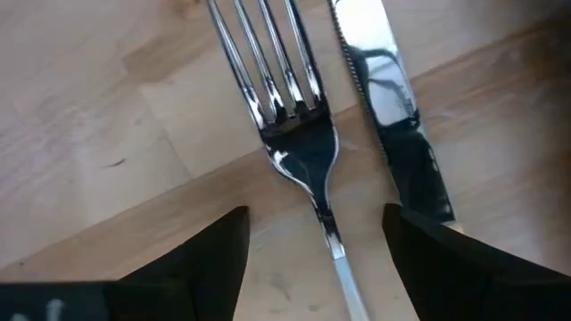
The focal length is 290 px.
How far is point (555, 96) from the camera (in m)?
0.10
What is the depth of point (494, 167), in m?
0.11
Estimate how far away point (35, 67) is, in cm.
10.1
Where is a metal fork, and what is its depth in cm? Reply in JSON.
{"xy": [298, 133], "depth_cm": 10.1}
